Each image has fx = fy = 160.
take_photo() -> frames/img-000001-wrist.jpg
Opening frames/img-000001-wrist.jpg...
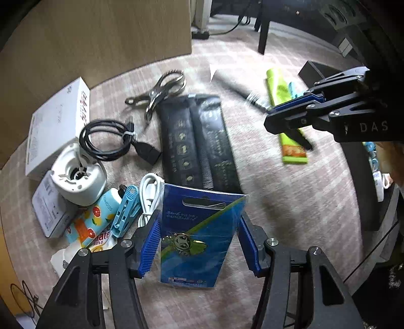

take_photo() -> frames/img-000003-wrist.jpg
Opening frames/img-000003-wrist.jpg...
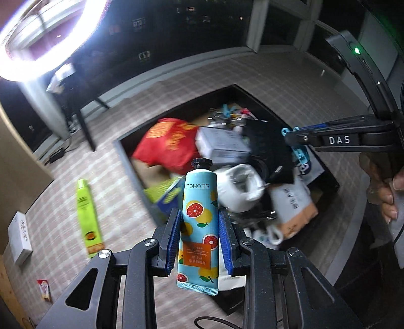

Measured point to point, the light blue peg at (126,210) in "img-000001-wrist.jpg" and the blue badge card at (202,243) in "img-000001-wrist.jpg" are 7.6 cm apart.
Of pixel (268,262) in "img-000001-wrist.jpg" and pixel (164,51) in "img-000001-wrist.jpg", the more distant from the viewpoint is pixel (164,51) in "img-000001-wrist.jpg".
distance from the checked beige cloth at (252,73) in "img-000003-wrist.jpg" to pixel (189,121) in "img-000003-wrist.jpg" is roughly 35.2 cm
